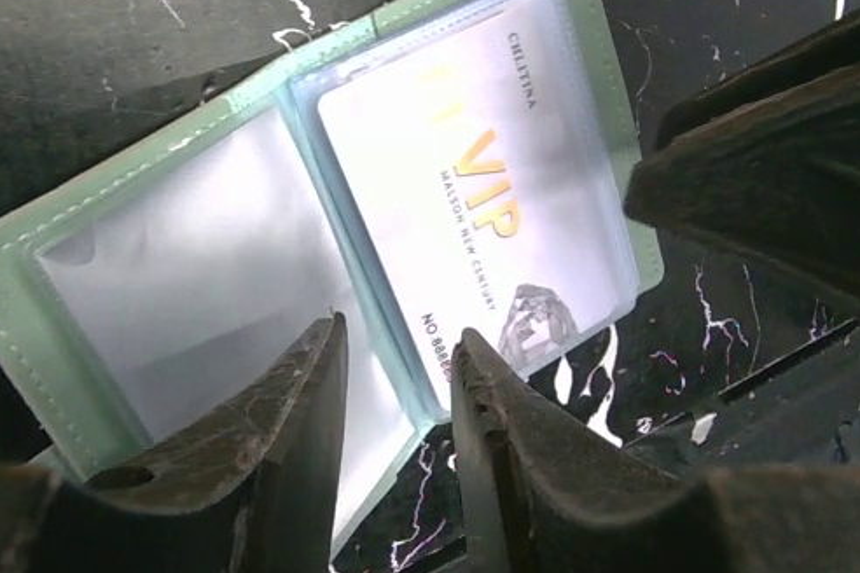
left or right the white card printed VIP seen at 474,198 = Right
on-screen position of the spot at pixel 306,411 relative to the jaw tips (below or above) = Below
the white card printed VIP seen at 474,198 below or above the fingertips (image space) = Above
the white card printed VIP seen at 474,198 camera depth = 18.1 centimeters
